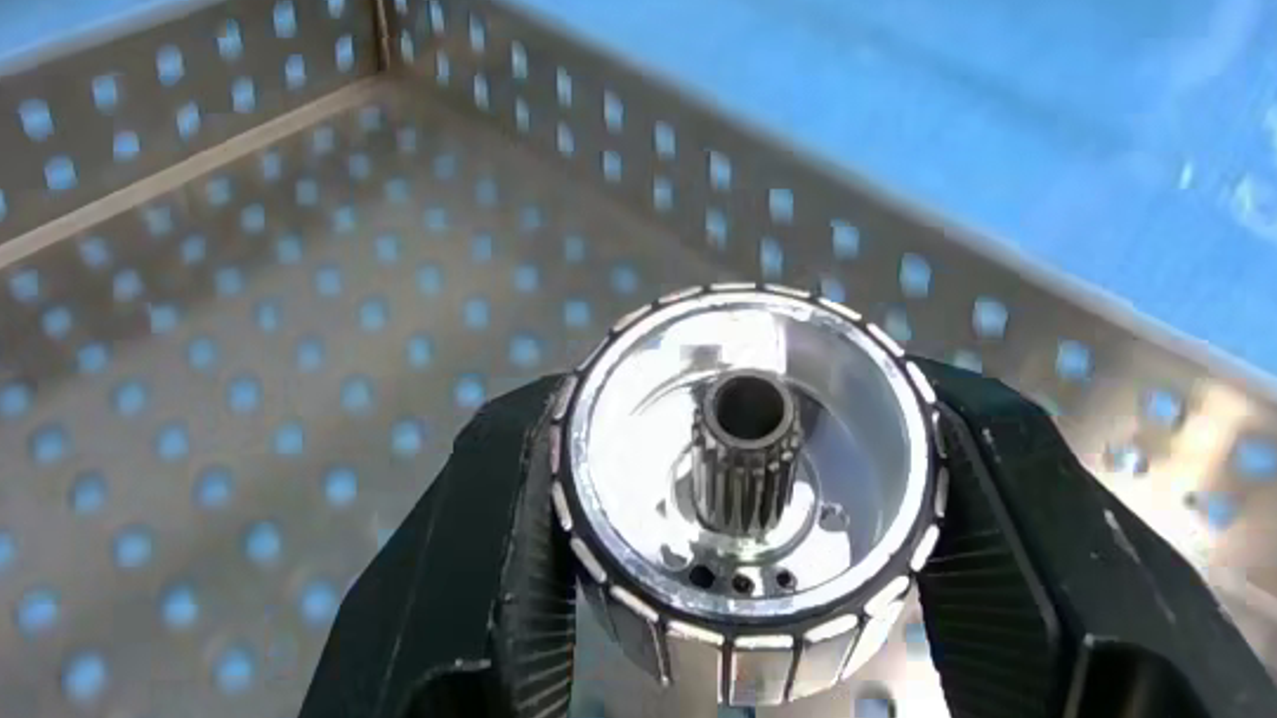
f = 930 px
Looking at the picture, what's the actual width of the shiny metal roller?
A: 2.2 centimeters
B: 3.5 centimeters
B
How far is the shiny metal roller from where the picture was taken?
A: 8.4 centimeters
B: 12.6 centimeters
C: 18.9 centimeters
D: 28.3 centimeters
A
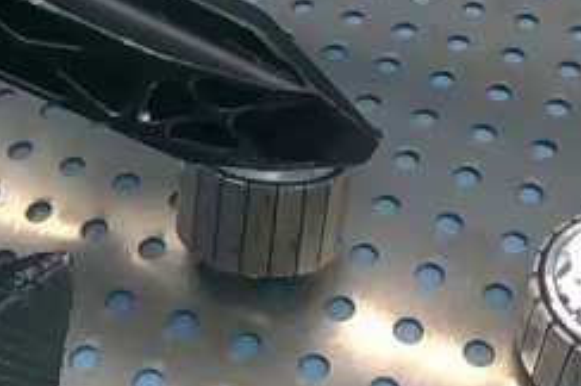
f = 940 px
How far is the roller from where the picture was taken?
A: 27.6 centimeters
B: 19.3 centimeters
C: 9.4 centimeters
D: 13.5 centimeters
B
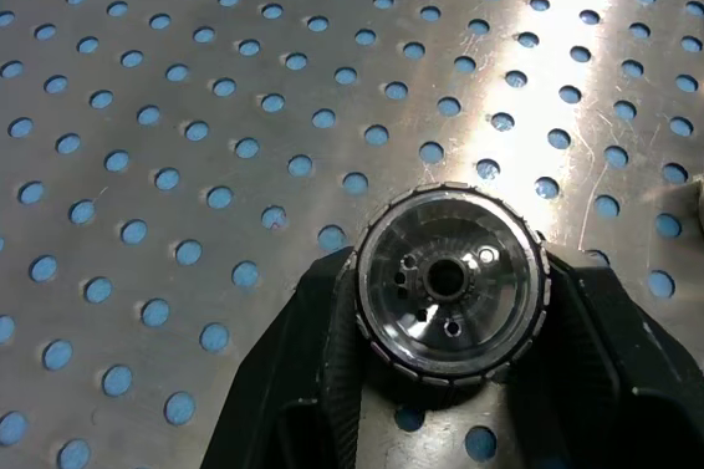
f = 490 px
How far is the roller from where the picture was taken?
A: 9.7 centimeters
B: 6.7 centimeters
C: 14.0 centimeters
A
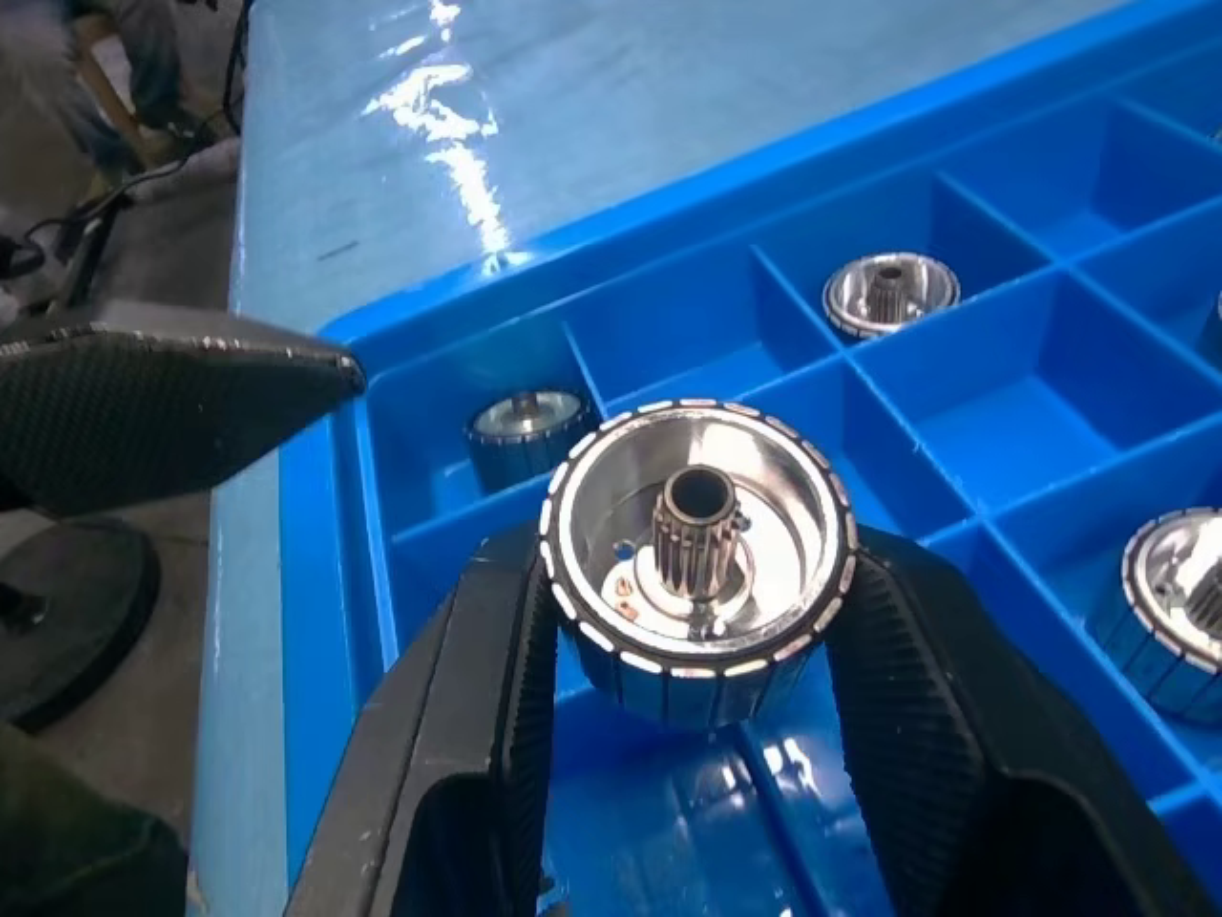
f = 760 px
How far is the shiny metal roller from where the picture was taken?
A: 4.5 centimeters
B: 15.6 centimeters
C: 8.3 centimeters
C
